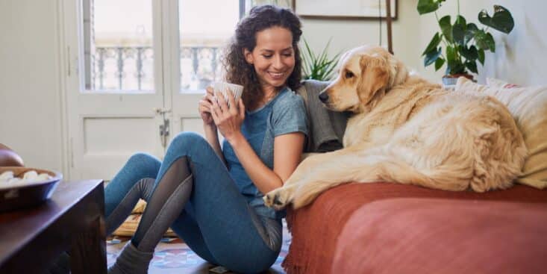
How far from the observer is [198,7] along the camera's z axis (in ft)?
11.0

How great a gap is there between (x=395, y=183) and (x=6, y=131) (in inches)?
116

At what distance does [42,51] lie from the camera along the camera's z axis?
126 inches

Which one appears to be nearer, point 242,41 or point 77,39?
point 242,41

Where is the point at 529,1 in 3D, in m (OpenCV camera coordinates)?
(1.13, -0.60, 2.10)

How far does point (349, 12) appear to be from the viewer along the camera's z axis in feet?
10.9

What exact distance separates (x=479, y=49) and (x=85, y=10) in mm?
2537

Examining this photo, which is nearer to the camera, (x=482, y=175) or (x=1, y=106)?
(x=482, y=175)

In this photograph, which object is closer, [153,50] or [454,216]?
[454,216]

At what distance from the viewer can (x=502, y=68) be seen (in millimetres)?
2350

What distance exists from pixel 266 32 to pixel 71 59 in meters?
2.22

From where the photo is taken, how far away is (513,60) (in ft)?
7.38

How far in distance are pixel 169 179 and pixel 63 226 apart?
0.46 meters

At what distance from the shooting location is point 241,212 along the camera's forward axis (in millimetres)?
1362

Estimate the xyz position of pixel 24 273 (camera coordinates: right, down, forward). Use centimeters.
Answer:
(-37, 20, 70)

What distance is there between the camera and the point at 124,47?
10.9 ft

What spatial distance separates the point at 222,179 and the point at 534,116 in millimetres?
868

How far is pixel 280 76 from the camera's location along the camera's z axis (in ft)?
4.96

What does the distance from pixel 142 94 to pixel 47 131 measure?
69 cm

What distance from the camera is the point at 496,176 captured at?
3.72ft

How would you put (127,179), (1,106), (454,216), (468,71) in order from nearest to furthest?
(454,216)
(127,179)
(468,71)
(1,106)

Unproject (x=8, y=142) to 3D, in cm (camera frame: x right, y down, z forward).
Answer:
(-179, 4, 321)

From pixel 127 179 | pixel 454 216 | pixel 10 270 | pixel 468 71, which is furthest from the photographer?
pixel 468 71
